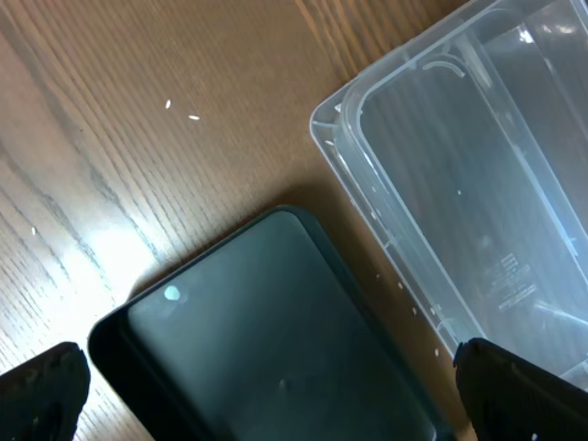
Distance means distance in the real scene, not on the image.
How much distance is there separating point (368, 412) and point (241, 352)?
12.2 centimetres

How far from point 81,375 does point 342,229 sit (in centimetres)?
24.7

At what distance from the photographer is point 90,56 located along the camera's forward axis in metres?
0.279

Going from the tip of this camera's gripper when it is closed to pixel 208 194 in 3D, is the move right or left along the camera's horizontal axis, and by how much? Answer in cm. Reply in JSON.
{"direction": "left", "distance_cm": 5.9}

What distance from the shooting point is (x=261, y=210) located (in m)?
0.311

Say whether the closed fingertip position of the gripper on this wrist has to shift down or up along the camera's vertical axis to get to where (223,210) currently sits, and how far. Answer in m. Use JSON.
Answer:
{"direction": "up", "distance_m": 0.042}

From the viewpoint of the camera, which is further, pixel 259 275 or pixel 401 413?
pixel 401 413

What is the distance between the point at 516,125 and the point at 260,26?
21.2 cm

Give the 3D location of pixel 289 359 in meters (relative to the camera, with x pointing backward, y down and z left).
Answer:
(-0.331, 0.116, 0.004)

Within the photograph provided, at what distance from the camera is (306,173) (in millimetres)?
310

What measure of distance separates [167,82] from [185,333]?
0.197 meters

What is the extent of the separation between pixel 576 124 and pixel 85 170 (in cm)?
38.5

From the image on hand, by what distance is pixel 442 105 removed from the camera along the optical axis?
313 millimetres

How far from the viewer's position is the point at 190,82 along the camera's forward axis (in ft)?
0.953

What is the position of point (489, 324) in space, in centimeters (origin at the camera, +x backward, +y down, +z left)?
(-34.4, 8.7, -16.4)

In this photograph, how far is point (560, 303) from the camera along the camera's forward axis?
0.348 meters

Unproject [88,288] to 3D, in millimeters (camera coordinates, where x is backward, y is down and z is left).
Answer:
(-305, 54, 163)

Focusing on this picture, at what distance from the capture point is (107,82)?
0.930 feet

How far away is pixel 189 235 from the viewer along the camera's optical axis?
307mm

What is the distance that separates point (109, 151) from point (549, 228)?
355 millimetres

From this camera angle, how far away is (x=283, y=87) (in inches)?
11.75

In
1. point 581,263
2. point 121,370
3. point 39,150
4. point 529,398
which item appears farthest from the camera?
point 581,263

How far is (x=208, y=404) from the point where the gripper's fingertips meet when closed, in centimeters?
27.2

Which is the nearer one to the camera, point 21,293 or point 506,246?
point 21,293

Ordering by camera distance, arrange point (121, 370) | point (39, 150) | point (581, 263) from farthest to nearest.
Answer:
point (581, 263)
point (121, 370)
point (39, 150)

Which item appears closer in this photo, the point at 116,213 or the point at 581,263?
the point at 116,213

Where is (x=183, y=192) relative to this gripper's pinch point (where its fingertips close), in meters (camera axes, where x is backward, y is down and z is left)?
(-0.207, -0.055, 0.079)
